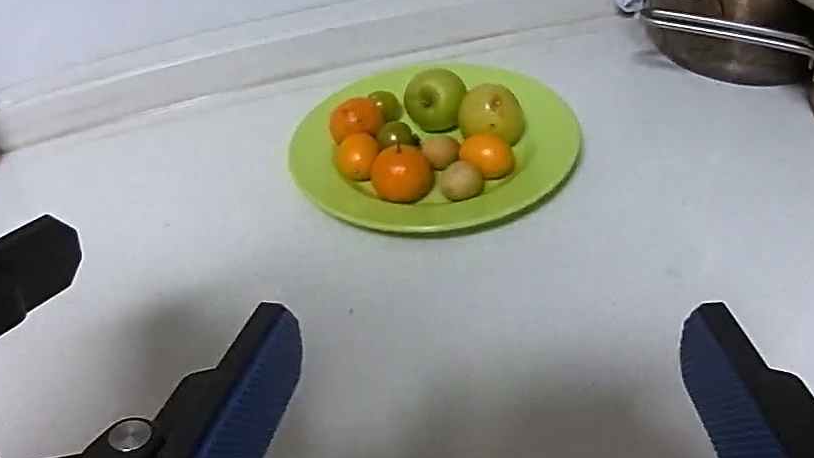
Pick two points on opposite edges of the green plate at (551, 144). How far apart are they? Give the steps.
True span ≈ 21.7 cm
Edges: (289, 149), (579, 149)
Span in the image = 579 - 289 = 290 px
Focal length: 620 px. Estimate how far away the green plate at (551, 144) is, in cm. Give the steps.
Distance from the camera = focal length × true span / span in the image = 620 × 21.7 / 290 = 46.4 cm
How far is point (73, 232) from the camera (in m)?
0.119
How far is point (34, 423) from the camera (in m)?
0.257
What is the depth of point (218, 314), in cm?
33.9
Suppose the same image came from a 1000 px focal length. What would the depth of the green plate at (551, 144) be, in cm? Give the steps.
Distance from the camera = focal length × true span / span in the image = 1000 × 21.7 / 290 = 74.8 cm
